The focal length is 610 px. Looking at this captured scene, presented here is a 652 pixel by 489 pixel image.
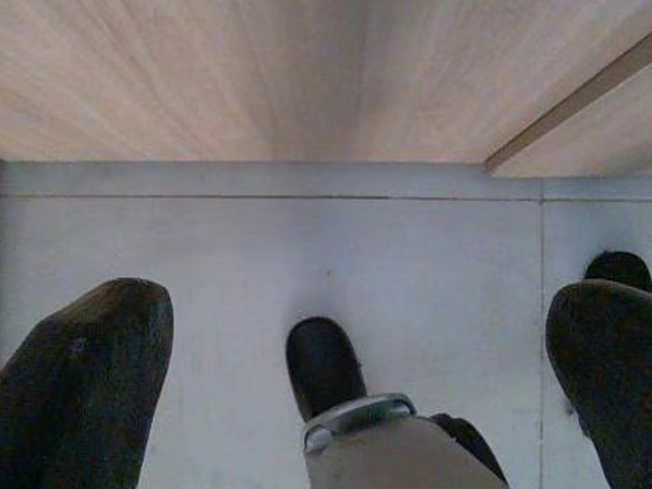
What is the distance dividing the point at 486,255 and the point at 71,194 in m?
0.433

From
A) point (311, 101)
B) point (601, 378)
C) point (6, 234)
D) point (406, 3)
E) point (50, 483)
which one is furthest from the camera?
point (6, 234)

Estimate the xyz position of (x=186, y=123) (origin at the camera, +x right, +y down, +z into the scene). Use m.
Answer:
(-0.102, -0.087, 0.448)

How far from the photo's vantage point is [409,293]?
0.635m

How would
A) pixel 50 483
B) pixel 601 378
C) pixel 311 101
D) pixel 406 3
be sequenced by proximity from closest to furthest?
pixel 50 483 < pixel 601 378 < pixel 406 3 < pixel 311 101

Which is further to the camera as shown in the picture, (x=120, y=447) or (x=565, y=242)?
(x=565, y=242)

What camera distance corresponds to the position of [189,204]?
632 mm

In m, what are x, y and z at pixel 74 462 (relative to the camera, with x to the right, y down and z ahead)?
(-0.027, 0.023, 0.064)

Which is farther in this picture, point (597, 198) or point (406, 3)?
point (597, 198)

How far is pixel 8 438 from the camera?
0.059 meters

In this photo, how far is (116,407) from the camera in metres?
0.076

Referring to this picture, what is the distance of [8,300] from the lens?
62.8 cm

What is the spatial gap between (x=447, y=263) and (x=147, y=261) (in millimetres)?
309

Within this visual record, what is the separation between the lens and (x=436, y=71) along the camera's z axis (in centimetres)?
33.6

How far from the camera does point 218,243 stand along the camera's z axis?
632 mm

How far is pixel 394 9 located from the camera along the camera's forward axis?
0.858ft

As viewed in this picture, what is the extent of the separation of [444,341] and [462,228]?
11.8 cm

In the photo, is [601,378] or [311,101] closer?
[601,378]

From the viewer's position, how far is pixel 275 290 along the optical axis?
0.633 m

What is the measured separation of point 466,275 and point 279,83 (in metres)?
0.351

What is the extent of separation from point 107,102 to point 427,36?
0.219 meters

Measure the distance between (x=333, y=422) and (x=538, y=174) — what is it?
0.364 metres

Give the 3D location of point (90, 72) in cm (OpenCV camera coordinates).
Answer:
(-13.0, -9.5, 33.9)
